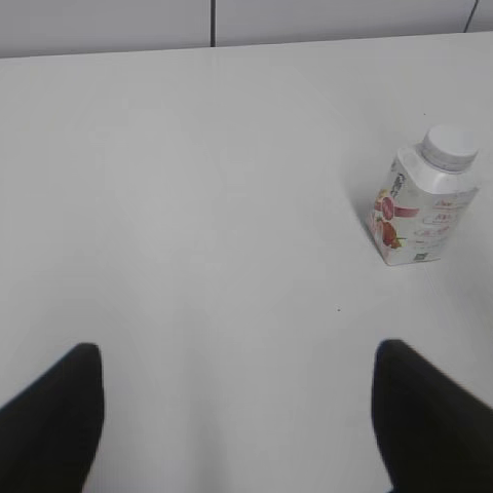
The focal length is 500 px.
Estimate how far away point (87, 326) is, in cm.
28.9
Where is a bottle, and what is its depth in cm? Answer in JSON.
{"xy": [420, 216], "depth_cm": 28.0}
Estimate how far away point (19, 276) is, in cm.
31.2
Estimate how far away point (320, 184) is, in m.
0.37
